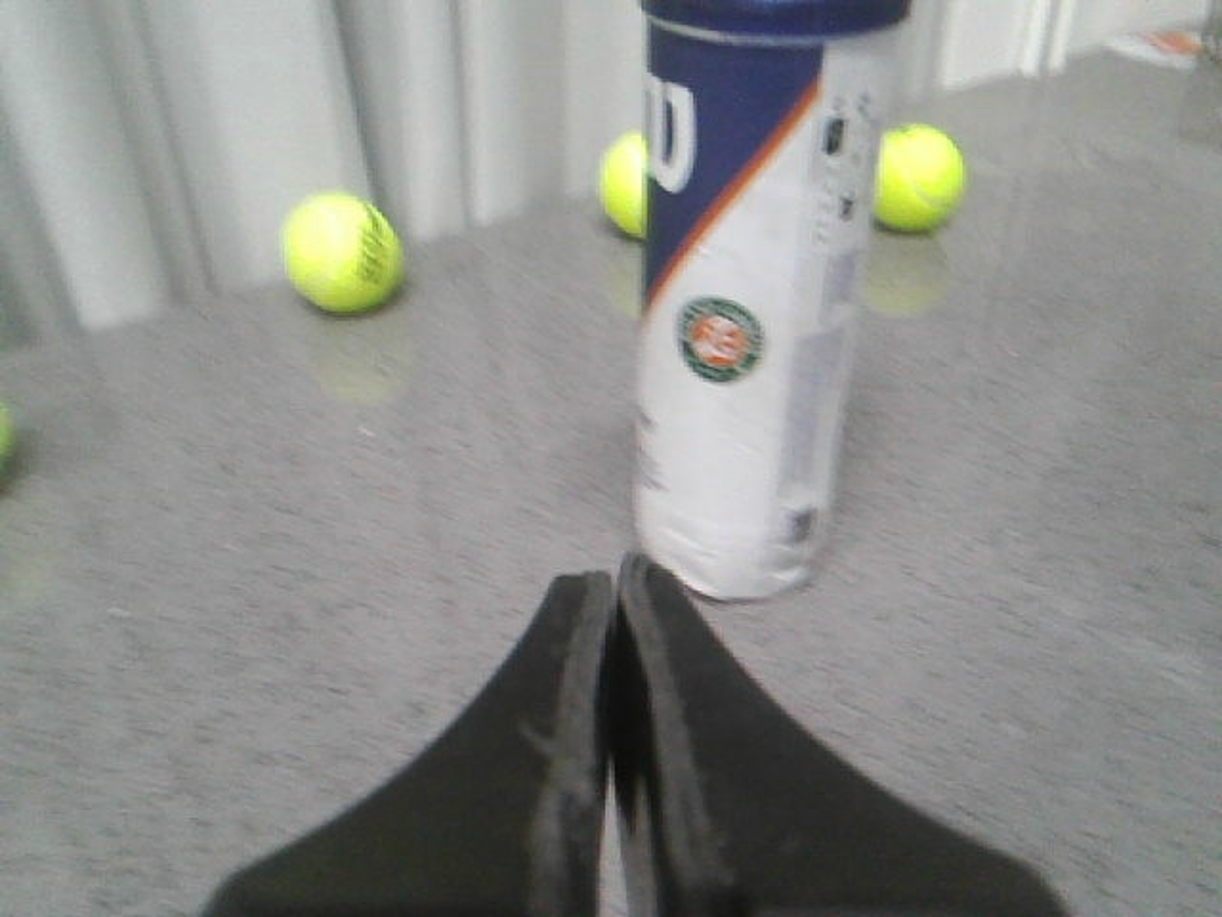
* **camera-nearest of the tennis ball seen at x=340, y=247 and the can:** the can
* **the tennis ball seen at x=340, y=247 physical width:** 6.4 cm
